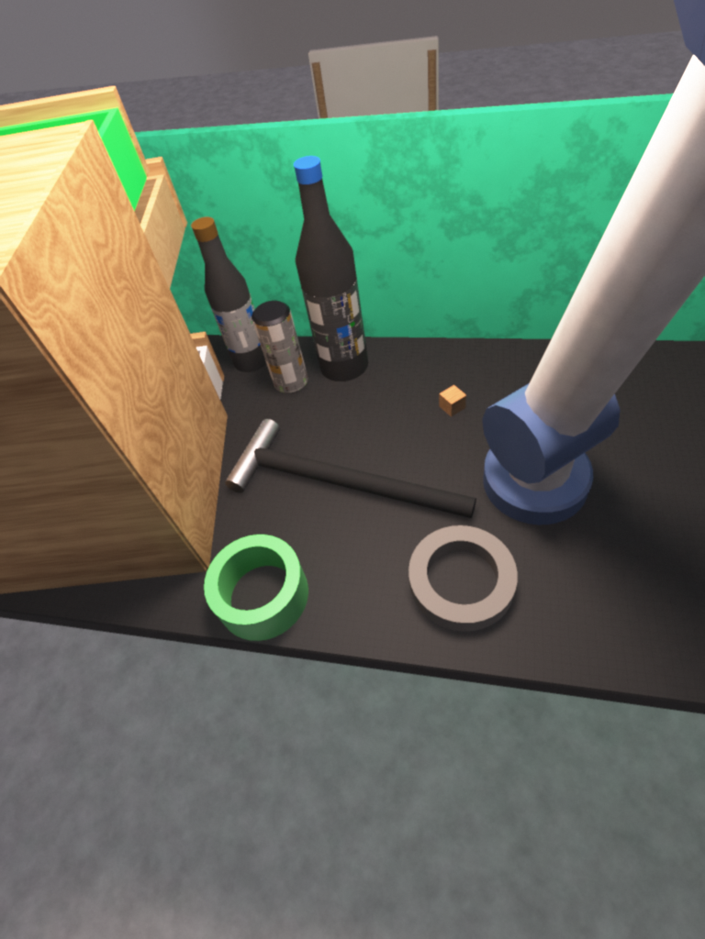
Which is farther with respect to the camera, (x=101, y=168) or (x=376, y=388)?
(x=376, y=388)

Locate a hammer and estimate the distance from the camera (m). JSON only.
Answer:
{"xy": [339, 476], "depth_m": 0.688}

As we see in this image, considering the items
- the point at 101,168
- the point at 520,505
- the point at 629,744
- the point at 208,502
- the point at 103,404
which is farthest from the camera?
the point at 629,744

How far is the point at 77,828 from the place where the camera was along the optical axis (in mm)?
1266

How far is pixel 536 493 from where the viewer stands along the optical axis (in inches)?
24.50

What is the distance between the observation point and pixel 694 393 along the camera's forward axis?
0.725 meters

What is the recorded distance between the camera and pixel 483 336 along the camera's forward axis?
1.117 meters

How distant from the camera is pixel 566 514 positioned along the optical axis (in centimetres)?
62.3

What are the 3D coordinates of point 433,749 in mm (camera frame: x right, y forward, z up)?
(190, 1271, -654)

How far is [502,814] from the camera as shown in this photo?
3.867ft

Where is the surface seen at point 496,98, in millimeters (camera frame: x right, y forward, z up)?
(901, 3415, 2328)

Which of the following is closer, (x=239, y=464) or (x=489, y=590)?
(x=489, y=590)

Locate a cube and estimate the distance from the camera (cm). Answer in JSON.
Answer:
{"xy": [453, 401], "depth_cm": 73.7}

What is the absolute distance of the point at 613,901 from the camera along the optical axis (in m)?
1.071

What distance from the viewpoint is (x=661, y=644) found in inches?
21.29

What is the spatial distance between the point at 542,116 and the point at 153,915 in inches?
64.98

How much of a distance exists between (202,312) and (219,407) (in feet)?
1.657

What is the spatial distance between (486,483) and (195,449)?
35.4 cm

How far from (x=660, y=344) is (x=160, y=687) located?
1.383m
